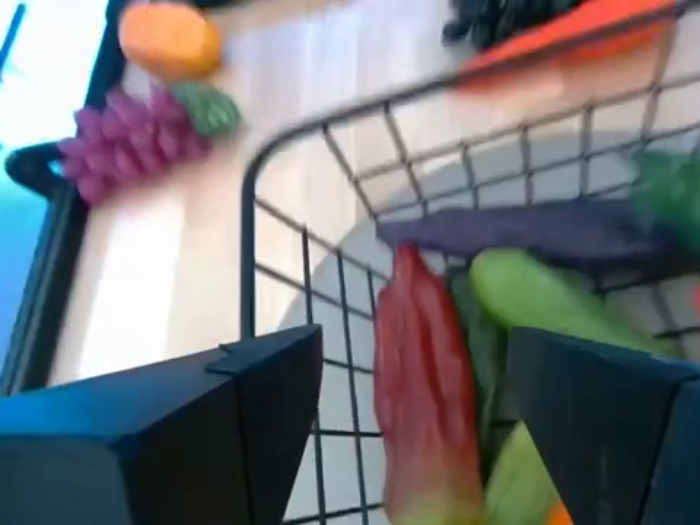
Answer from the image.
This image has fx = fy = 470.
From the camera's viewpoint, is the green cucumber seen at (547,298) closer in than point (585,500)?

no

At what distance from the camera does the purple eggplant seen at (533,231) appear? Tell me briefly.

Approximately 21.6 centimeters.

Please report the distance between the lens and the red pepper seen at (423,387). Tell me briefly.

I'd say 19.1 centimeters.

